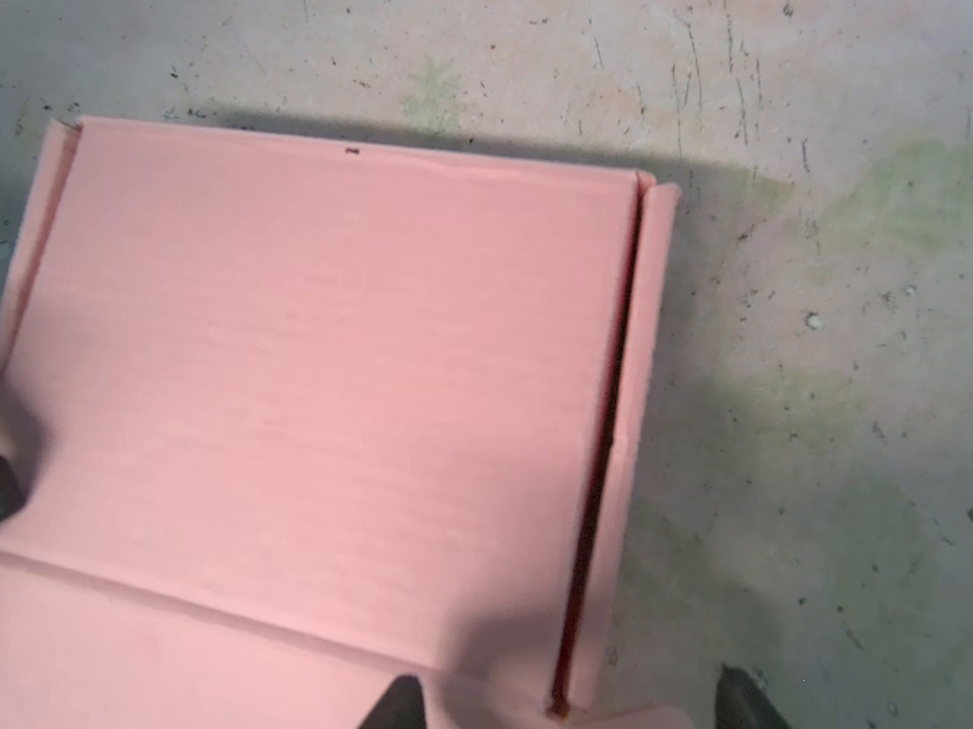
How far does the pink paper box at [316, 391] sit from the gripper fingertips? (Unit: m)
Answer: 0.076 meters
